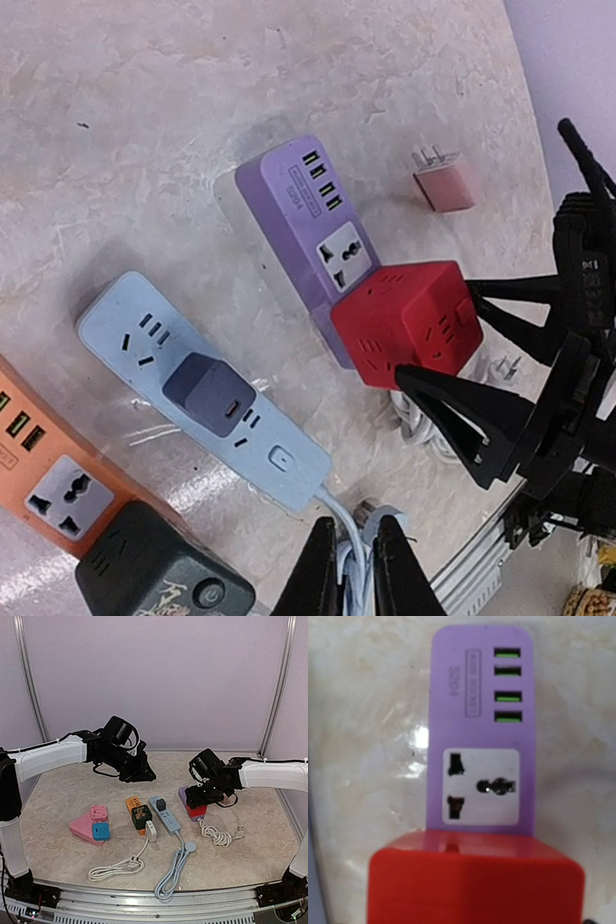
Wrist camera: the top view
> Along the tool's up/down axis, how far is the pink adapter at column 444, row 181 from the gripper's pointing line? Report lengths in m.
0.025 meters up in the wrist view.
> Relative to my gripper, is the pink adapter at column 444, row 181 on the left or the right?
The pink adapter at column 444, row 181? right.
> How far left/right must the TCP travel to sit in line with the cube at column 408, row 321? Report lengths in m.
0.029 meters right, more or less.
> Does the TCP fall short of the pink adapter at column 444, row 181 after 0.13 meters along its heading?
Yes
